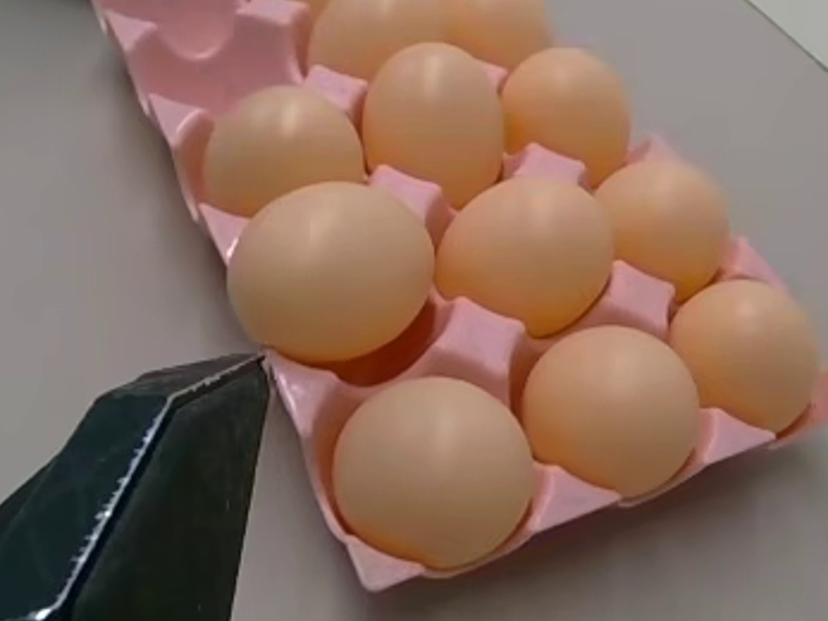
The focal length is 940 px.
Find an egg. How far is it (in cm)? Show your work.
Location: (609, 400)
Edge pixels: (533, 371), (694, 441)
Size in pixels = √((694 − 533)² + (441 − 371)²) = 176 px
Physical size ≈ 3.9 cm
Distance = focal length × physical size ÷ size in pixels = 940 × 3.9 ÷ 176 = 20.8 cm
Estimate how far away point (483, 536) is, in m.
0.187
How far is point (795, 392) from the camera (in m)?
0.231
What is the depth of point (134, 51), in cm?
26.9
